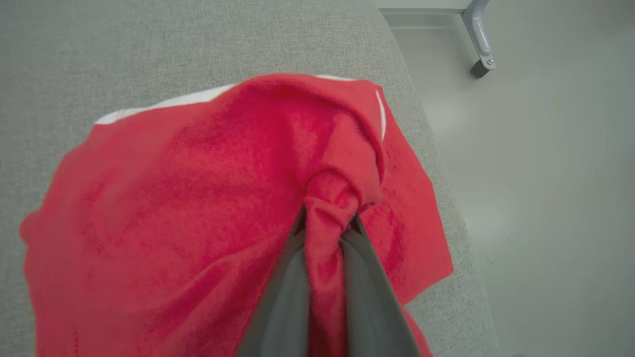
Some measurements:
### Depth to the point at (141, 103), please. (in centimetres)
18.1 cm.

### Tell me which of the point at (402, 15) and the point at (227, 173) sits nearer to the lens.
The point at (227, 173).

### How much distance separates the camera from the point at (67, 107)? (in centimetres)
16.8 cm.

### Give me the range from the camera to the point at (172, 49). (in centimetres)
20.2 cm.

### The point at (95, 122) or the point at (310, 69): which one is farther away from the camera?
The point at (310, 69).

